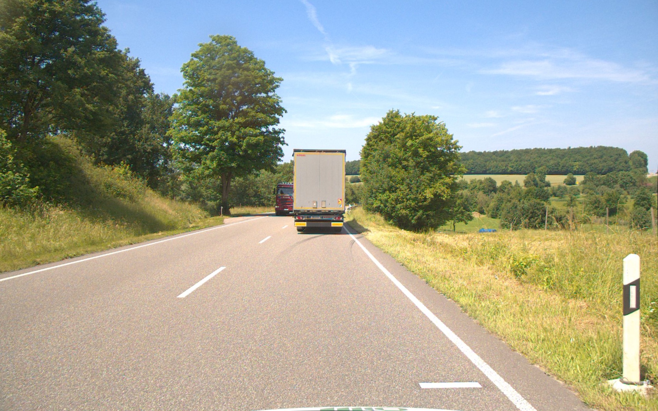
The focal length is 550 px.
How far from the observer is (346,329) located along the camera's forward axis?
262 inches

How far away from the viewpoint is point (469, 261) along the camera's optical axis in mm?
13949

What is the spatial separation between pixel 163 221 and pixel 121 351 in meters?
31.2

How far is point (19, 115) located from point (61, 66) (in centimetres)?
842

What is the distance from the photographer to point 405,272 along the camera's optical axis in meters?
12.3

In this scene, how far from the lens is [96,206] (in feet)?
96.5

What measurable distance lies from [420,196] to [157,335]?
46.1 meters

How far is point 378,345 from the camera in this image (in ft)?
19.8

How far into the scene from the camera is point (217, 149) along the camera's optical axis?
186ft

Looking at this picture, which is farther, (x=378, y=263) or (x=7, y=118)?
(x=7, y=118)

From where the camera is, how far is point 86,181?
33169 mm

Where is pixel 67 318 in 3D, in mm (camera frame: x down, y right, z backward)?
(1444, -3473, -7209)

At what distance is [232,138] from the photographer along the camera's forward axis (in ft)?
182

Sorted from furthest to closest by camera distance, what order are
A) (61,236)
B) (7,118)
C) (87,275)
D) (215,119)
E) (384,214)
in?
(215,119), (384,214), (7,118), (61,236), (87,275)

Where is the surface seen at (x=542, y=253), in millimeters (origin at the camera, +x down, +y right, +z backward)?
(947, 4052, -10773)

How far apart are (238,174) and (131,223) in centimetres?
3698

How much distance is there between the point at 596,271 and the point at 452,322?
3.18 meters

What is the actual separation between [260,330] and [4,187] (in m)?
17.8

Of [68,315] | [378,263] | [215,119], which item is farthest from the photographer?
[215,119]

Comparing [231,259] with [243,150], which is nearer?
[231,259]

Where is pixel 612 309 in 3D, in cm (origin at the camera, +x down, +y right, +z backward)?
(142, 389, -774)

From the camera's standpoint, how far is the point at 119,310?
7.64 metres

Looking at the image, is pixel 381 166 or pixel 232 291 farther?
pixel 381 166
